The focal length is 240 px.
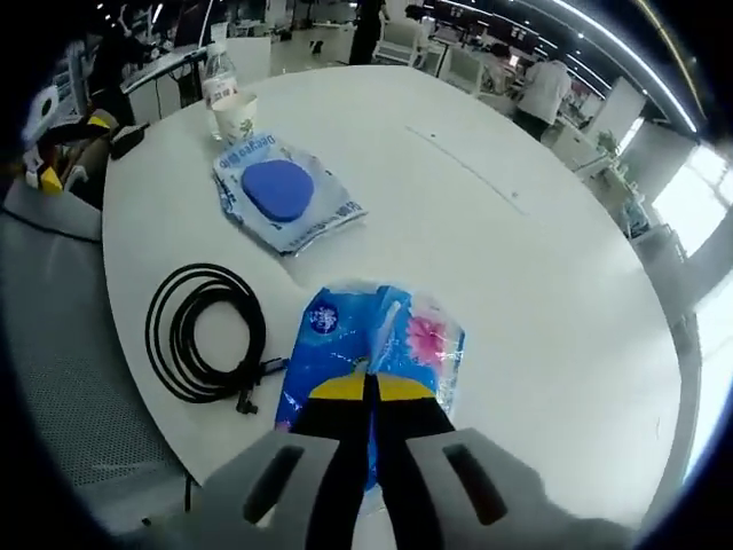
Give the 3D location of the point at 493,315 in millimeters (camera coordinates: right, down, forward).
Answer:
(140, 52, 248)

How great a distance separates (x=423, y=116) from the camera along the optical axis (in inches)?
18.84

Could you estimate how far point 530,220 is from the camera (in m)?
0.36

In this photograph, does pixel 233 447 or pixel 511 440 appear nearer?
pixel 233 447

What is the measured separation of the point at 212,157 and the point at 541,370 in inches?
21.74

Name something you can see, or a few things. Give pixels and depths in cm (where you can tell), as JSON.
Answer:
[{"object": "white table", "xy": [515, 262], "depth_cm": 29.8}, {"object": "blue tissue pack", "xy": [385, 345], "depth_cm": 11.3}, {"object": "coiled black cable", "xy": [206, 332]}]

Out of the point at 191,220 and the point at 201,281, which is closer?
the point at 201,281

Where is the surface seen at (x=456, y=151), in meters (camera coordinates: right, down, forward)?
(0.169, -0.234, 0.416)

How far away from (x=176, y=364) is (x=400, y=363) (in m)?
0.20

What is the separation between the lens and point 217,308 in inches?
7.60

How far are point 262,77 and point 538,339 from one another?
2.31 meters

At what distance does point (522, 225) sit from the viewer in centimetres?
34.6

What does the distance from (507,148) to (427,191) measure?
1.299ft

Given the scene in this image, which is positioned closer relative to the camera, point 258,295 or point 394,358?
point 394,358

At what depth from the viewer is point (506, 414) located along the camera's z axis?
19.2 cm

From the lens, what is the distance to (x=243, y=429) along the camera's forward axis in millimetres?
147

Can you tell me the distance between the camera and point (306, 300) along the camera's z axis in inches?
8.56

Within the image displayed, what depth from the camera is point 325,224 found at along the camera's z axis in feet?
0.78
